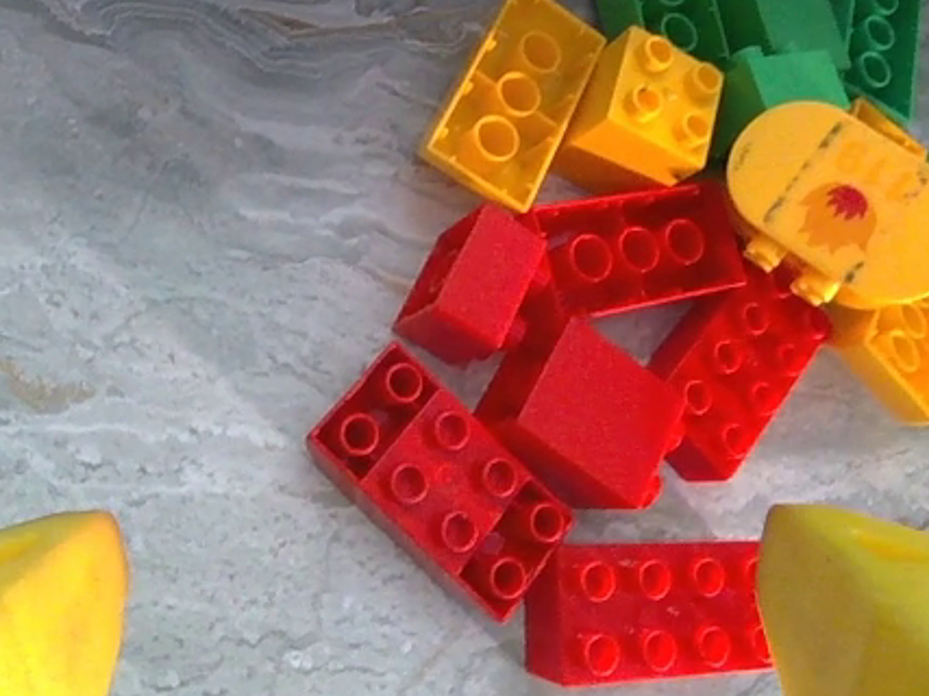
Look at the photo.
### Would pushing the green brick at pixel (x=760, y=81) to the left, as seen from the camera, move it toward the orange lego at pixel (x=499, y=127)?
(a) yes (b) no
a

### Which way, right or left, would I slide the gripper in a photo edit to move it away from the green brick at pixel (x=760, y=81)?
(a) left (b) right
a

